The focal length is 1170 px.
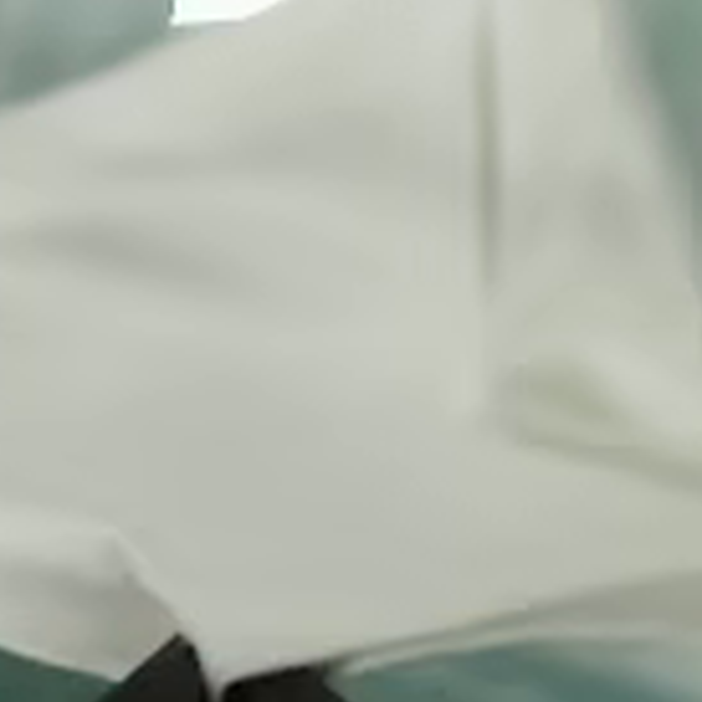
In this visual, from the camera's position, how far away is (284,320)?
0.405m

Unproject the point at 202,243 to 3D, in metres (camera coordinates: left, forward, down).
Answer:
(0.052, 0.408, -0.038)

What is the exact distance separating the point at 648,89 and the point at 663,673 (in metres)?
0.192

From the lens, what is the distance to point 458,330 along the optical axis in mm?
400

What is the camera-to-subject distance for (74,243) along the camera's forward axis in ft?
1.367

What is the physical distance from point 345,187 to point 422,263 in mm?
38

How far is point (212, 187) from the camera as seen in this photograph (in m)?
0.412

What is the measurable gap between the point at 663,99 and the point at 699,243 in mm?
50

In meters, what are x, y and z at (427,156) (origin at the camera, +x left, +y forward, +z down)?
(-0.025, 0.408, -0.066)

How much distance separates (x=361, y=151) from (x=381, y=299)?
0.052 m

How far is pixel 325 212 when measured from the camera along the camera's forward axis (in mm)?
409

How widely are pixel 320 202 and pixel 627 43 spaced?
114mm

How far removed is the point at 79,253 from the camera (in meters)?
0.416

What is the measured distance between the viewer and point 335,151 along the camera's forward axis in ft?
1.349

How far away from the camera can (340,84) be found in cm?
41.4

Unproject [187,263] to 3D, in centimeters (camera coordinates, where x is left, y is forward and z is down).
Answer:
(5.7, 40.9, -3.1)

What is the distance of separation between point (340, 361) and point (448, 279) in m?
0.045

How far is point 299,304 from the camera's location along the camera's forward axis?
1.329 ft
